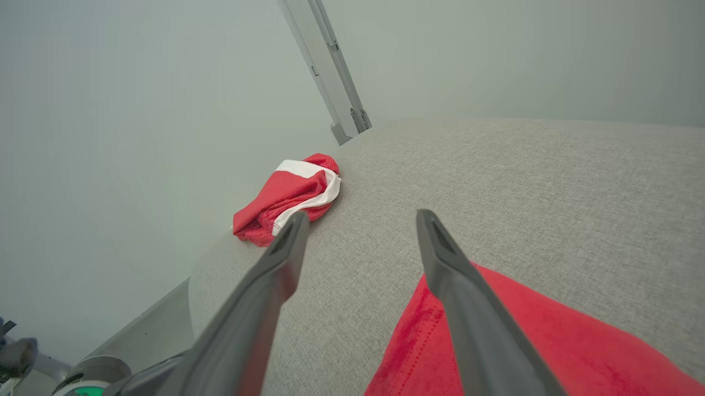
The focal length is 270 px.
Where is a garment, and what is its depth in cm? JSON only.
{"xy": [302, 186], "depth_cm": 34.8}
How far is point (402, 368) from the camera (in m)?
0.148
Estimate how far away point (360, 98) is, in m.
1.118
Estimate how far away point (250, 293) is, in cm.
7.0
